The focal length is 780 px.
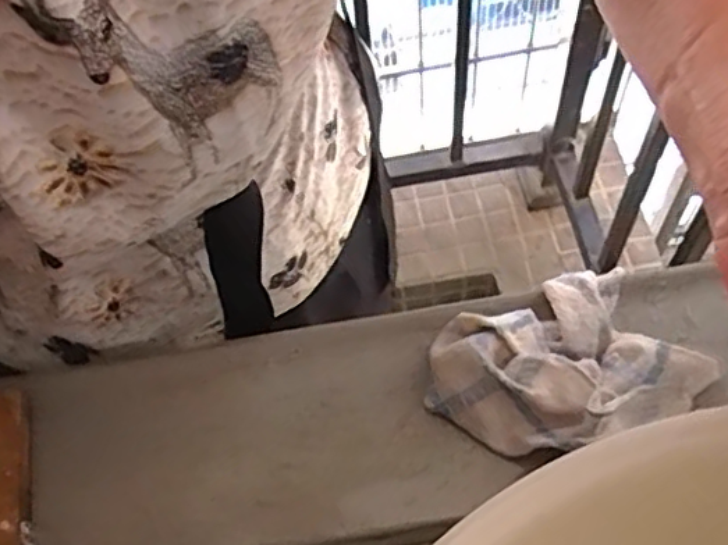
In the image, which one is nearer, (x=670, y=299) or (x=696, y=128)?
(x=696, y=128)

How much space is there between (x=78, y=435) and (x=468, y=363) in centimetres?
22.2

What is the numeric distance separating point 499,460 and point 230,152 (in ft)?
0.710

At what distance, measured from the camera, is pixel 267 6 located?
25.4 cm

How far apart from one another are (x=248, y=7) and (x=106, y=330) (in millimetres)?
237

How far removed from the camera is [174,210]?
1.022 feet

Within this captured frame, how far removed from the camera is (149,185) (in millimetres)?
287

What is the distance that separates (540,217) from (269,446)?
0.950m

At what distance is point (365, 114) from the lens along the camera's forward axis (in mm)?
516

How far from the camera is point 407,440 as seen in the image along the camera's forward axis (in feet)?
1.367

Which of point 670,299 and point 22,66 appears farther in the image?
point 670,299

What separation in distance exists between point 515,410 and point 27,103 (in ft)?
0.896

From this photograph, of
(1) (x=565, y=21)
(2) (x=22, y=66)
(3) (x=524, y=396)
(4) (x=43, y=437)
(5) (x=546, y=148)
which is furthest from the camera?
(5) (x=546, y=148)

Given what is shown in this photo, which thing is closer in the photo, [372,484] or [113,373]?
[372,484]

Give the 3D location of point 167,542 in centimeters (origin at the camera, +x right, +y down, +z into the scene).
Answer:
(-10.1, 13.9, 39.5)

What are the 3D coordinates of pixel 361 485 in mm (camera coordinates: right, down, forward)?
(-2, 111, 404)

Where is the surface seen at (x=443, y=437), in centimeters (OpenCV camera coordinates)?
(4.2, 8.8, 41.6)

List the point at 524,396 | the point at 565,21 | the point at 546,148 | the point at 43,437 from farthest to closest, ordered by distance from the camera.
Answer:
the point at 546,148
the point at 565,21
the point at 43,437
the point at 524,396

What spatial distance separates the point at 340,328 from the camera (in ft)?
1.463

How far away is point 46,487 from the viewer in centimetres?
41.7

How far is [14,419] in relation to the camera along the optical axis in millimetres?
422

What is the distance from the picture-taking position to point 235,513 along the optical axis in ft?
1.313

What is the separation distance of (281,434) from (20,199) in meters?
0.208
